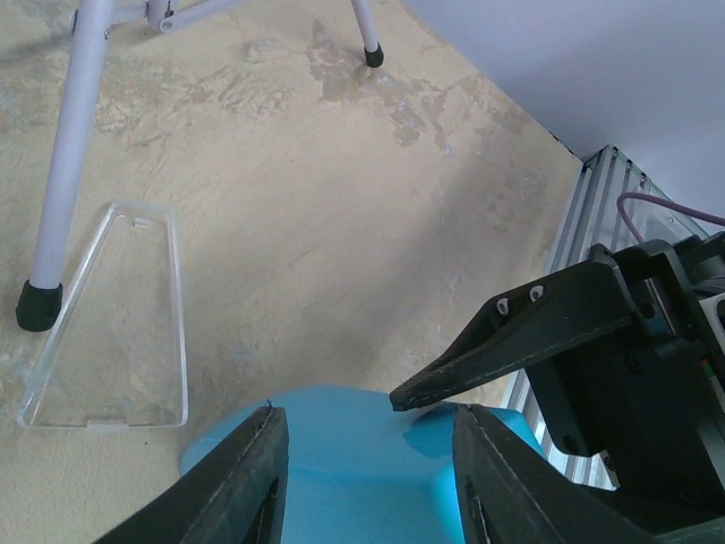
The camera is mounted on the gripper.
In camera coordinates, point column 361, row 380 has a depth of 320 millimeters.
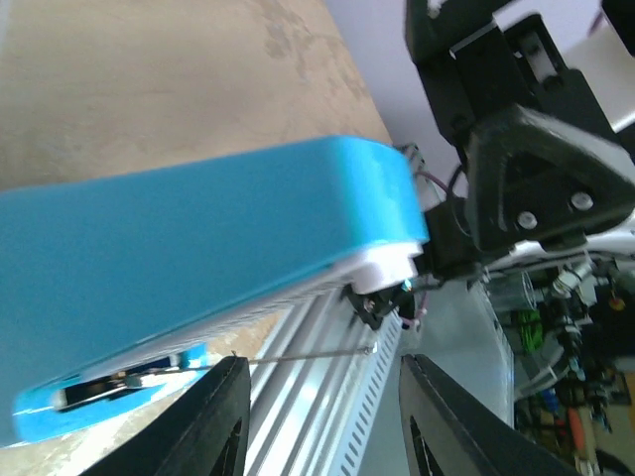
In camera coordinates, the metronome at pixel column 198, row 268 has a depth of 93 millimeters.
